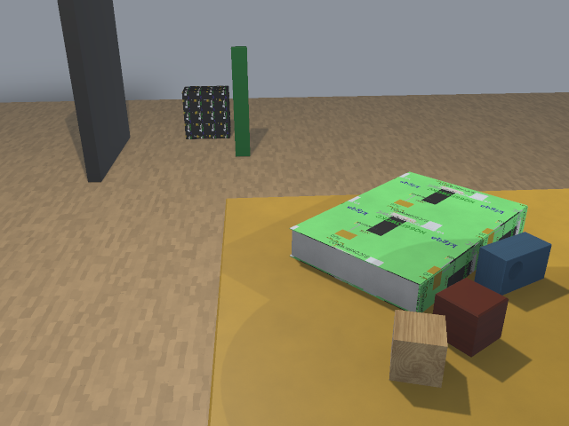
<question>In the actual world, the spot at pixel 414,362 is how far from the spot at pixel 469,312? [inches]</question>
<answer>2.5 inches</answer>
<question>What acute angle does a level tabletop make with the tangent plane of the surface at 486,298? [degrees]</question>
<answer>0 deg</answer>
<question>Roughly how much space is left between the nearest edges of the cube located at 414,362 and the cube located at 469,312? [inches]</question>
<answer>0.7 inches</answer>
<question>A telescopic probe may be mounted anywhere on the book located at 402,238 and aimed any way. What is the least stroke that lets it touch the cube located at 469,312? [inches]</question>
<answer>0.9 inches</answer>
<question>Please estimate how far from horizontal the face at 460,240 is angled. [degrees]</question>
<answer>0 deg</answer>
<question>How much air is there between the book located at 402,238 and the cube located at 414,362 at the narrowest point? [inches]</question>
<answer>2.0 inches</answer>
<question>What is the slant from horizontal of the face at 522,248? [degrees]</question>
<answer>0 deg</answer>
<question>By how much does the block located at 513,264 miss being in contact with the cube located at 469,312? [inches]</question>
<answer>2.2 inches</answer>
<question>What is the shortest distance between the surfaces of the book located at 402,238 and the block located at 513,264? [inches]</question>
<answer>0.4 inches</answer>
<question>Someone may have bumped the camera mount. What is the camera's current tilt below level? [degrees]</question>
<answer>25 deg</answer>
